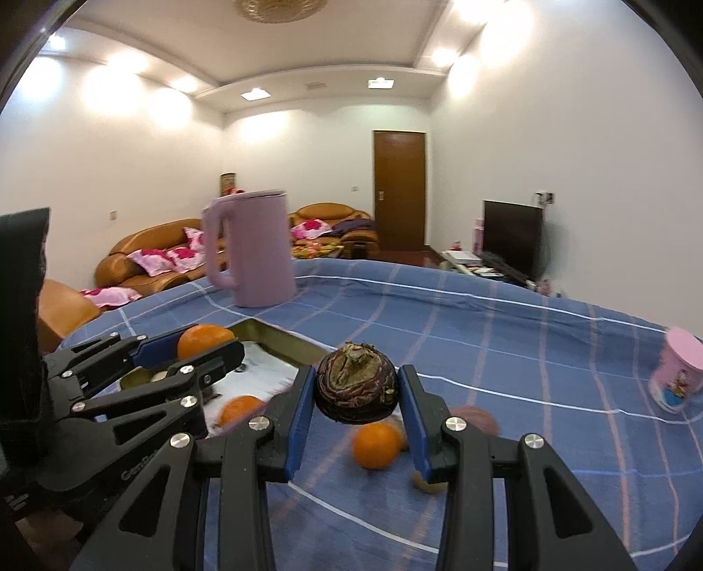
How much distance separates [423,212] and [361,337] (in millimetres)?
4371

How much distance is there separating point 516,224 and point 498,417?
1.681 meters

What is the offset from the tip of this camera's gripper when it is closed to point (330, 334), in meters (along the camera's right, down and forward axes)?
(-0.037, 0.010, 0.258)

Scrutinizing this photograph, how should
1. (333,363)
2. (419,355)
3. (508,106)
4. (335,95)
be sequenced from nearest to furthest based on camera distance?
(333,363) < (419,355) < (508,106) < (335,95)

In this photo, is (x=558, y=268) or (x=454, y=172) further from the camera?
(x=454, y=172)

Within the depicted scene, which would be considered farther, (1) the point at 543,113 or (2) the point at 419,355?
(1) the point at 543,113

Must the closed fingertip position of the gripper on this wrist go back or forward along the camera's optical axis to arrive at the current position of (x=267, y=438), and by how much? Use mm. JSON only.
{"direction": "back", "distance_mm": 58}

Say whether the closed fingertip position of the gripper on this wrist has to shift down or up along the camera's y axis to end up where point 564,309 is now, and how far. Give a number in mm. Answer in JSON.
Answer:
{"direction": "up", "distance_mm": 26}

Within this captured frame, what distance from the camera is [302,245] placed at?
3.071 m

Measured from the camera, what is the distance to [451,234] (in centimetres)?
330.1

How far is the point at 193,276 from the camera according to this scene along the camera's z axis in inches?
81.81

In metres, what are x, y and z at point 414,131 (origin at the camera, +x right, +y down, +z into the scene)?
(0.989, -2.841, 3.776)

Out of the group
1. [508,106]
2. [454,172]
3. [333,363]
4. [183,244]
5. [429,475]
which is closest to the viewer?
[429,475]

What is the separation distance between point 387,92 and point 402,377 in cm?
479.1

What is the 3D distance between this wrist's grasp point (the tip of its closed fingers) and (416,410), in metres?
0.049

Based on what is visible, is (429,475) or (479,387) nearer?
(429,475)

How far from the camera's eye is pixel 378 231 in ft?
14.457

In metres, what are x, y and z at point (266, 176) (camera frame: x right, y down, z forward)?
(-1.490, -2.119, 4.034)

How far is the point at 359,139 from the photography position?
3844 millimetres

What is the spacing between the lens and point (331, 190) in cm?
413.8

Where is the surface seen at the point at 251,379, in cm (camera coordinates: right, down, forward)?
(-12.0, 8.9, 28.9)

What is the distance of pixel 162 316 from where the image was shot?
41.6 cm

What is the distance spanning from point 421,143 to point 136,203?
13.897ft

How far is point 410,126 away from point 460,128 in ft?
5.072

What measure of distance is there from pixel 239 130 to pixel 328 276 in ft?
15.675

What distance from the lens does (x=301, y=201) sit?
419.0 cm

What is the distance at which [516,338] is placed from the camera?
1.114 ft
